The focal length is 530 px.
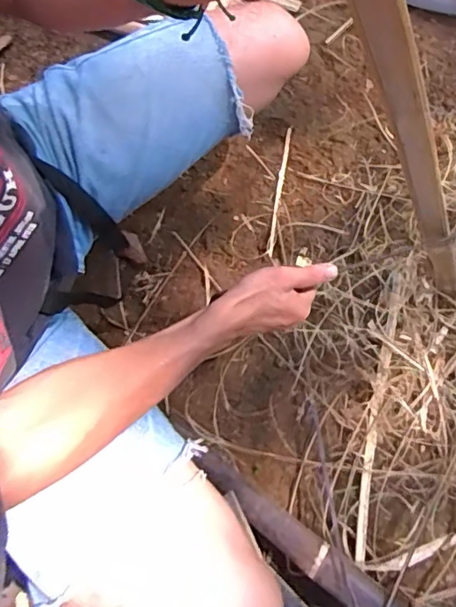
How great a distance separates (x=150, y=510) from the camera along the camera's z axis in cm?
56.5

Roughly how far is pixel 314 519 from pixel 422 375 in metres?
0.25

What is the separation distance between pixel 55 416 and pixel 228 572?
21.6 cm

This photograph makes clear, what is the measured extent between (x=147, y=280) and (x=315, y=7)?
22.57 inches

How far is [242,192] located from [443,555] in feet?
1.98

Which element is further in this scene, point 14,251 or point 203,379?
point 203,379

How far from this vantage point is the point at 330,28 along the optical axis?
87.4cm

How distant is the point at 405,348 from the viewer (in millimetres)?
800

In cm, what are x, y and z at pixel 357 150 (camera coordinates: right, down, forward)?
(22.2, -26.2, 84.6)

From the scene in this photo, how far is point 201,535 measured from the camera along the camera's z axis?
1.837 feet

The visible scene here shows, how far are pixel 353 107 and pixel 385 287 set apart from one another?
12.55 inches

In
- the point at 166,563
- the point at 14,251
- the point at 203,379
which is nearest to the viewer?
the point at 14,251

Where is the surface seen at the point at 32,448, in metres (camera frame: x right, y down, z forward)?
(-0.137, 0.096, 0.458)

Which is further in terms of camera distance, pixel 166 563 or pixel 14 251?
pixel 166 563

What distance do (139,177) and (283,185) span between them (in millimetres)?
314

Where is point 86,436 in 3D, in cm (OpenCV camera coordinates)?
(-10.4, 9.4, 47.8)

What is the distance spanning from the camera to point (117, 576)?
546 mm

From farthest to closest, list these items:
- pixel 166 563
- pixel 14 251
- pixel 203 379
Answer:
pixel 203 379 → pixel 166 563 → pixel 14 251

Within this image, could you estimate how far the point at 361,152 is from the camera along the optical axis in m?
0.85

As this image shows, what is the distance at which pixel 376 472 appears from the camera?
0.82 meters

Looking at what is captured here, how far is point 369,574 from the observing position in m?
0.80

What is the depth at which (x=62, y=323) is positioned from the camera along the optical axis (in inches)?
24.77

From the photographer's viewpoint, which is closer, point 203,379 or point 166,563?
point 166,563
